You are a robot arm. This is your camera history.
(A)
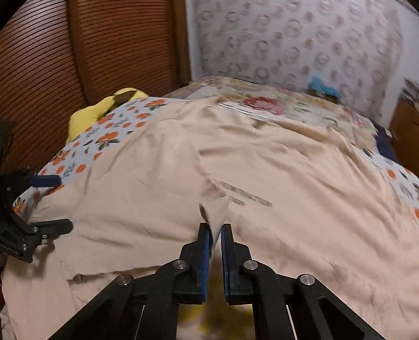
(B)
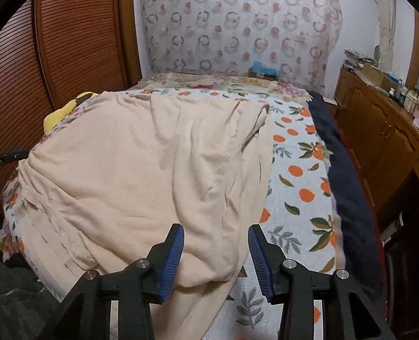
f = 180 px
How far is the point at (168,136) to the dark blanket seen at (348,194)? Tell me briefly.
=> That's roughly 62.8 cm.
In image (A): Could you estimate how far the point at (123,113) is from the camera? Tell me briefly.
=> Depth: 39.4 cm.
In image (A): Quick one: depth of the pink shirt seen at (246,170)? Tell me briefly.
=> Maybe 21.9 cm.
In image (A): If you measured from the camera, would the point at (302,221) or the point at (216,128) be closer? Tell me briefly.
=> I'd say the point at (302,221).
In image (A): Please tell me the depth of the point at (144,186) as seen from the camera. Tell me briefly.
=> The camera is 20.8 cm from the point at (144,186).
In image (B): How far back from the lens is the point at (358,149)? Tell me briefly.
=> It's about 120.4 cm away.
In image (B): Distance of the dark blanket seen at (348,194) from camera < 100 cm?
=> Yes
